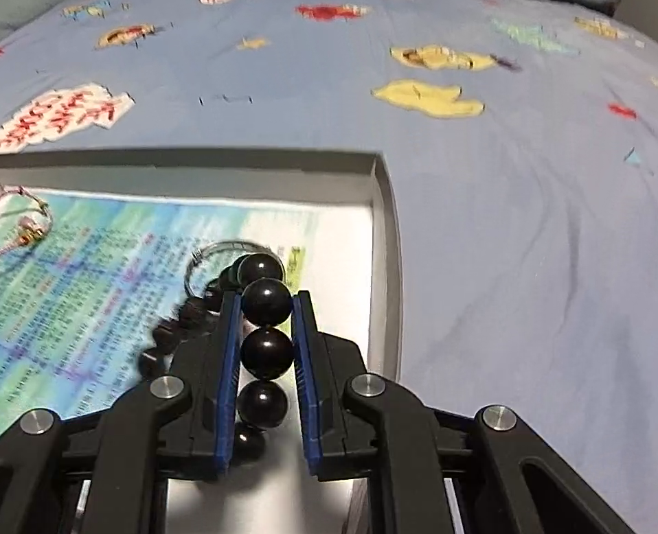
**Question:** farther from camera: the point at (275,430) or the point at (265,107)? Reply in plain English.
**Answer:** The point at (265,107).

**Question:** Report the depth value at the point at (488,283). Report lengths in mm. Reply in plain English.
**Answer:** Depth: 198 mm.

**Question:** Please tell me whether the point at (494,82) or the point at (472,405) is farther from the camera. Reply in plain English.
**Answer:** My answer is the point at (494,82).

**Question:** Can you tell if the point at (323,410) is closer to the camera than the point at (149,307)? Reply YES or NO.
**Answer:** YES

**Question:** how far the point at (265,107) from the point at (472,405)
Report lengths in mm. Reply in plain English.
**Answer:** Best guess: 291 mm.

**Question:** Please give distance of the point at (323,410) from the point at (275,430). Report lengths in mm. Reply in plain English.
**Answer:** Somewhere around 80 mm.

